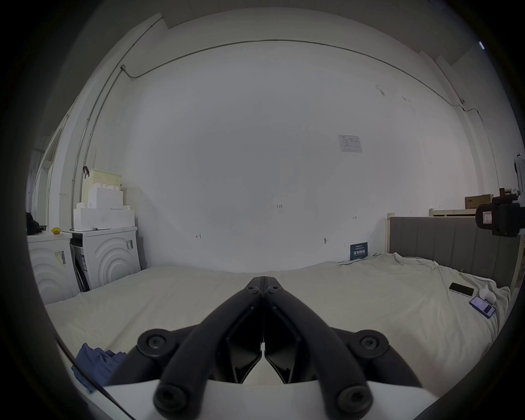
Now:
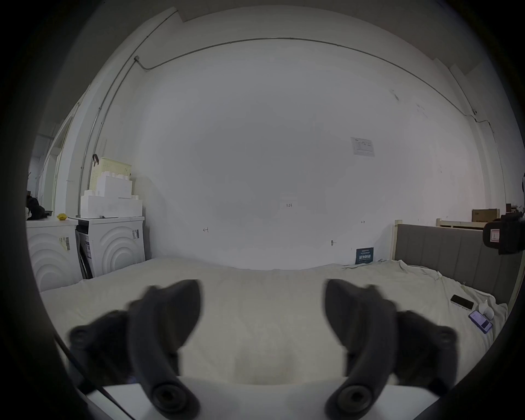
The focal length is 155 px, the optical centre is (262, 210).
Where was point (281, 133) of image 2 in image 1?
[267, 135]
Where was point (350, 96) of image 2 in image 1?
[335, 93]
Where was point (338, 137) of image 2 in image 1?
[324, 135]
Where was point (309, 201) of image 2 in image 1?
[299, 201]
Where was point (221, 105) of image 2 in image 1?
[206, 111]
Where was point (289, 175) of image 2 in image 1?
[277, 176]
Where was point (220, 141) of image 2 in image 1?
[208, 146]
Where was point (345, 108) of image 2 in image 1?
[330, 106]
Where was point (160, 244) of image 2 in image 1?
[155, 252]
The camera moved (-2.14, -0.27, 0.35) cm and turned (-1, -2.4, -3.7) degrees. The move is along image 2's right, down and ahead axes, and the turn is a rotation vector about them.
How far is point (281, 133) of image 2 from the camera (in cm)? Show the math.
In image 1: (267, 135)
Lens distortion: too large to triangulate
Depth by eye ≈ 112.7 cm
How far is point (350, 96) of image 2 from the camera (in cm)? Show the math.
In image 1: (335, 93)
Lens distortion: too large to triangulate
Depth by eye ≈ 107.7 cm
